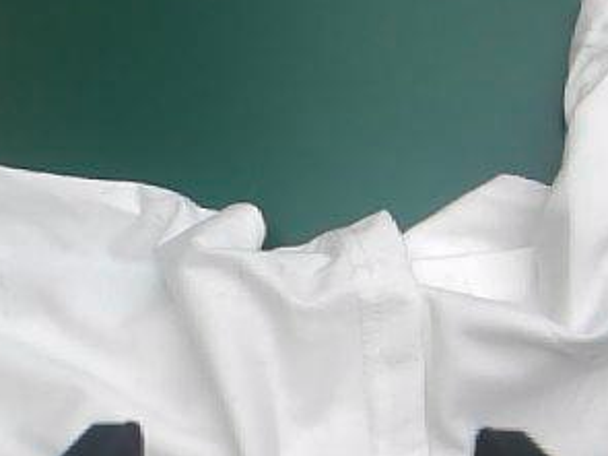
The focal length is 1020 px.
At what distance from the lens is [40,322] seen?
0.403 metres

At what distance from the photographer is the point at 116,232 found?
40.4 cm

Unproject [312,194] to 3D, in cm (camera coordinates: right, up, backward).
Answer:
(0.3, 1.3, -39.5)

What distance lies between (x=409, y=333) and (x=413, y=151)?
70 millimetres

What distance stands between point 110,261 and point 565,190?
177 millimetres

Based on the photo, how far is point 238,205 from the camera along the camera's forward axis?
0.394 m

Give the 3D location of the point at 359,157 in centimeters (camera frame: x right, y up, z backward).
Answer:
(2.2, 2.7, -39.5)

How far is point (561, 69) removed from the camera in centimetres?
38.9

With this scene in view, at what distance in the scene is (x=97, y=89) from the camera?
1.381ft

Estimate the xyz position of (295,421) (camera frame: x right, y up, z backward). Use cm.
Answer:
(-0.3, -7.2, -37.7)

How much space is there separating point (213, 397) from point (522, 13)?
0.189 meters

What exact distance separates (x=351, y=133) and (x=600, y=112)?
0.305 feet

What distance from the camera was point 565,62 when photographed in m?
0.389

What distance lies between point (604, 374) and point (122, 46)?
0.754 ft

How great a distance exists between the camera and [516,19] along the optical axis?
1.297ft

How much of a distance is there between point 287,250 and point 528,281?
0.299ft

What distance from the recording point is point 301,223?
39.4 cm

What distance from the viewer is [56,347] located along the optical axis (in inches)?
15.73
